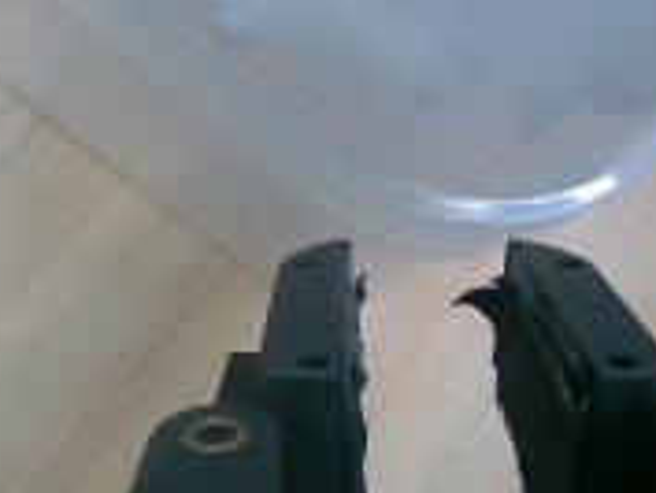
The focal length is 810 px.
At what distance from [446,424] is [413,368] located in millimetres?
18

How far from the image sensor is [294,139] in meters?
0.22

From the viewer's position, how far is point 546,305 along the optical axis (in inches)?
3.81

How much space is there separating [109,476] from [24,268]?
0.06 metres

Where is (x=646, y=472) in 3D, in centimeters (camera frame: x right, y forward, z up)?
(3.3, 8.0, -2.4)

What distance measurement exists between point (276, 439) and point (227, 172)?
0.15 meters

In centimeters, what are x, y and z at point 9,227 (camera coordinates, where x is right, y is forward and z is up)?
(-7.9, 20.7, 0.4)

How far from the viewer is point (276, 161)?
0.22 meters

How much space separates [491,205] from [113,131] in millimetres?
105

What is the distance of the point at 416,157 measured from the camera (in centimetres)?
22.7

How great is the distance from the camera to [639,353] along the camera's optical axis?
83 mm

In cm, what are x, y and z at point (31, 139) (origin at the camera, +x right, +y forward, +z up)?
(-7.5, 21.3, 2.7)

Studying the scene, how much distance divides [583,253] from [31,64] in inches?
6.25

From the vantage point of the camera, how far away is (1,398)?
198mm

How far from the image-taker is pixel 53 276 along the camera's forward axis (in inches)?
8.11

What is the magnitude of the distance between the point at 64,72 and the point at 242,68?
0.05 meters

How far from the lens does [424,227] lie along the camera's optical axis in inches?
8.84

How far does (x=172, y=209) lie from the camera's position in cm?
21.4
